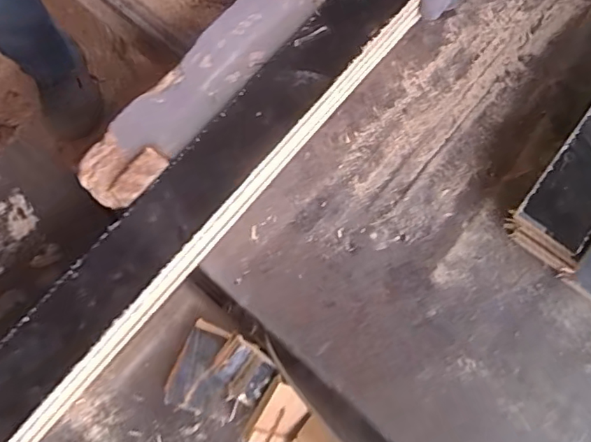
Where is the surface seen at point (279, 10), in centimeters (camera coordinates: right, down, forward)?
(-1.1, -16.8, 38.7)

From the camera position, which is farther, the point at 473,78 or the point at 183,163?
the point at 473,78

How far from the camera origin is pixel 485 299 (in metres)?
0.395

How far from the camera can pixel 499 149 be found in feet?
1.339

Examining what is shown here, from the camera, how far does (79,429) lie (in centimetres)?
42.5

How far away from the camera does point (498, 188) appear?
40.4cm

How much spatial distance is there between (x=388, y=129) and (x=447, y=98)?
0.196 ft

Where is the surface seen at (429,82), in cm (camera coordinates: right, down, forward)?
(12.0, -12.4, 42.5)

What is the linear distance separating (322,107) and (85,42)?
1.140 metres

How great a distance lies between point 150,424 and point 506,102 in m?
0.374

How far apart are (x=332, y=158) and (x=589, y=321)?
0.782 feet

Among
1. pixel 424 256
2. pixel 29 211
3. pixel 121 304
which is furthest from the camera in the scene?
pixel 29 211

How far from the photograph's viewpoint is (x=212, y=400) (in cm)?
40.2

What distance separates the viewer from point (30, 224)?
45.1 centimetres

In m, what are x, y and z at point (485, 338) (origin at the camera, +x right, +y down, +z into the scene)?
(0.147, 0.087, 0.391)

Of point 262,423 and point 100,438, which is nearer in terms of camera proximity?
point 262,423

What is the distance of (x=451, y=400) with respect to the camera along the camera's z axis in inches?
15.34

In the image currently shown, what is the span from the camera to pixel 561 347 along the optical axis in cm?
38.3

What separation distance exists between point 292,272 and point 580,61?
12.36 inches

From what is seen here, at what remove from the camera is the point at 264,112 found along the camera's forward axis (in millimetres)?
369

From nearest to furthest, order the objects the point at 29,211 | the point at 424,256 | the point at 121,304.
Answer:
the point at 121,304, the point at 424,256, the point at 29,211

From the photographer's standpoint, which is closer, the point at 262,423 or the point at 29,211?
the point at 262,423

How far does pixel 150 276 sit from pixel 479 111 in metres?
0.288
